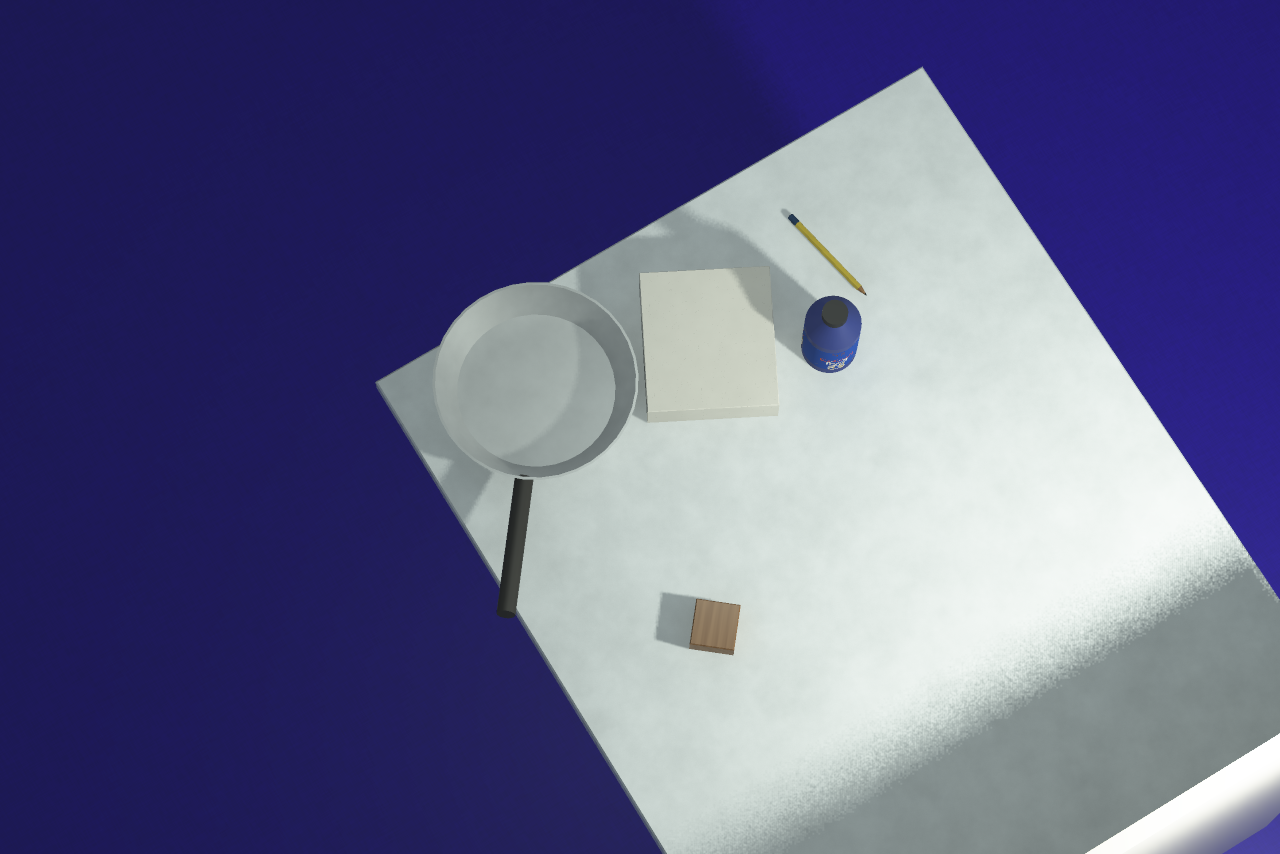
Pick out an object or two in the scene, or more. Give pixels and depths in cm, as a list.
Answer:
- pan (533,393): 435.4 cm
- box (708,344): 432.6 cm

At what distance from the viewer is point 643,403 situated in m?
4.355

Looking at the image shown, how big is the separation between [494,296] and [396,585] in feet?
2.643

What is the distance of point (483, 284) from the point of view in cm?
516.1

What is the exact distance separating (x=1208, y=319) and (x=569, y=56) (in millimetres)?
971

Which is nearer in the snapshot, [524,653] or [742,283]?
[742,283]

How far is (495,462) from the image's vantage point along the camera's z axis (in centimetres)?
431.2

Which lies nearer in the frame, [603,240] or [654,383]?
[654,383]

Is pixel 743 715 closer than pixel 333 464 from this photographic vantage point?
Yes

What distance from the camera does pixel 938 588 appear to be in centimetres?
429.7

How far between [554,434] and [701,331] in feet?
0.689

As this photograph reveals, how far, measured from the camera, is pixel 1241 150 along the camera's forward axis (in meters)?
5.218

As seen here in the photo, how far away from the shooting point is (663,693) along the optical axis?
167.81 inches

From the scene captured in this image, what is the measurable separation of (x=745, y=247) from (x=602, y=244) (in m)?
0.791

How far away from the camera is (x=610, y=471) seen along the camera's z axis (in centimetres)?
433.3

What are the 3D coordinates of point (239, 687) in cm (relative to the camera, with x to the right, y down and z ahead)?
(-54.1, 35.2, 500.6)

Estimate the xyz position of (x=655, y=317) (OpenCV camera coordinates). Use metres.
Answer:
(0.018, -0.128, 4.334)

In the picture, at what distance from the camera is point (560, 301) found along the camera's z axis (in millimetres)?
4361
